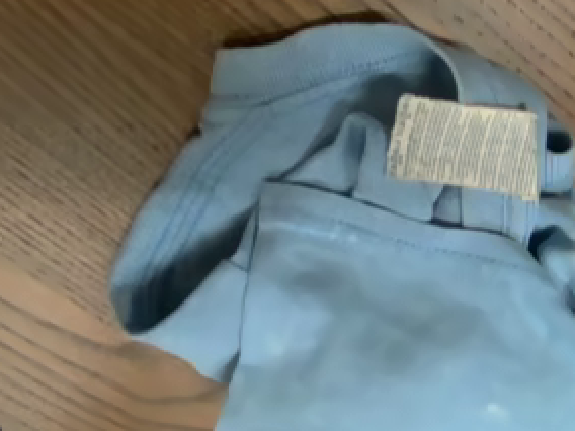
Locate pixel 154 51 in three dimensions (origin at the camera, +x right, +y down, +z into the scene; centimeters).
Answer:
(-4.2, -5.3, 21.5)

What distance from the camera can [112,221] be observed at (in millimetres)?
238

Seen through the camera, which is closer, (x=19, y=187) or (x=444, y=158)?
(x=444, y=158)

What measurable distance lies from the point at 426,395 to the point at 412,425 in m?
0.015

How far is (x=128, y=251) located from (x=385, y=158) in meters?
0.097

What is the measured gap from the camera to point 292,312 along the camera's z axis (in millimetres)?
218

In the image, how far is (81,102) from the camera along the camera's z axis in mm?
221

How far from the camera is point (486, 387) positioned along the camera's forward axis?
228 mm

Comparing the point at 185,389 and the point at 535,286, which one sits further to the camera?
the point at 185,389

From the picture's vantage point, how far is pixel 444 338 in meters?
0.221

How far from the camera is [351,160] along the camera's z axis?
216mm

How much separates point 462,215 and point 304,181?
53 mm

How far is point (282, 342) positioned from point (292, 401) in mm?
24

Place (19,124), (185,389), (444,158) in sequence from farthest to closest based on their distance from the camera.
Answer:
(185,389), (19,124), (444,158)

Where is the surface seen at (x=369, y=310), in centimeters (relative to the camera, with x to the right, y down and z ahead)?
(2.8, 3.2, 21.9)

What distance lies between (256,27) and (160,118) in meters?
0.044

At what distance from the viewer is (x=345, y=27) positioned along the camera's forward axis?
205mm

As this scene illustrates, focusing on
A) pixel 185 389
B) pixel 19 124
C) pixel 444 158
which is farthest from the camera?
pixel 185 389

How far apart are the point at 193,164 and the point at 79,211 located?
46 mm

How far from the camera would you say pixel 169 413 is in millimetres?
273

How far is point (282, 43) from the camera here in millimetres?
209

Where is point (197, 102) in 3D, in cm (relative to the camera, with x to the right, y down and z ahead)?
(-2.9, -3.8, 22.2)

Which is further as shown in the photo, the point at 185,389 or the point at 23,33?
the point at 185,389
